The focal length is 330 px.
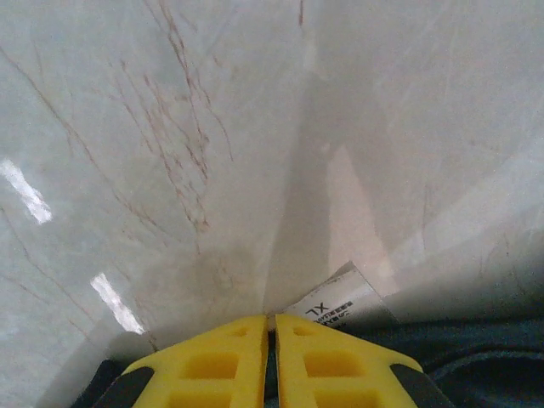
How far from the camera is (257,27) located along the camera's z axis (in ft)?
0.214

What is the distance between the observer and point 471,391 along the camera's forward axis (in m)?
0.098

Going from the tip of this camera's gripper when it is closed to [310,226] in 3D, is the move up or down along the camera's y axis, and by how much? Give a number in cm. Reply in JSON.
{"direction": "up", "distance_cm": 3.0}

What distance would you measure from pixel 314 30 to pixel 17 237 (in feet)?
0.262

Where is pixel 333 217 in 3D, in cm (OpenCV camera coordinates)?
(1.6, 0.3, 8.2)

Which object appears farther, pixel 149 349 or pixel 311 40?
pixel 149 349

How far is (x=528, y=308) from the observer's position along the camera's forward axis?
0.329 ft

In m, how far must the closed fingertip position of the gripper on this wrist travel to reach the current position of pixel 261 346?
0.019

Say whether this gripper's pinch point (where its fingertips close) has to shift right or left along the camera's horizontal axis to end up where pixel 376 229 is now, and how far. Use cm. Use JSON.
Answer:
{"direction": "right", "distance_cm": 2.7}

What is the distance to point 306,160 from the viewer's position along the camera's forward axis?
0.076 meters

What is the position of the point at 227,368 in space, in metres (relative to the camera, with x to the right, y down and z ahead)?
(-0.009, 0.035, 0.071)

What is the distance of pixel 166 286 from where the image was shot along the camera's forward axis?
3.33 inches

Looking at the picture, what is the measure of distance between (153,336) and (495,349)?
0.097 metres

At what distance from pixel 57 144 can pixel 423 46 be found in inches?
3.14

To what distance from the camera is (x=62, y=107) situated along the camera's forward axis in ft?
0.219

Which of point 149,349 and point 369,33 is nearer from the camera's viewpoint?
point 369,33

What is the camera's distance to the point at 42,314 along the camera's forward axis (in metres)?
0.084

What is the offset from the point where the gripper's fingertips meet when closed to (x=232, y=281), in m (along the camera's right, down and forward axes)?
(-0.010, -0.015, -0.007)

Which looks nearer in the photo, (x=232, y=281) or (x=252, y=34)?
(x=252, y=34)

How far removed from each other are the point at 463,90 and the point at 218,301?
3.05 inches

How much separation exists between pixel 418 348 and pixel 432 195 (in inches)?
1.77

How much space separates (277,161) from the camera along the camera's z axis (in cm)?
7.5

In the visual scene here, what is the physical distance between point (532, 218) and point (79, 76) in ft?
0.374

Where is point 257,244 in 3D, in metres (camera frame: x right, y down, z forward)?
(-0.002, 0.010, 0.083)

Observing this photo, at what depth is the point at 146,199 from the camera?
7.6cm
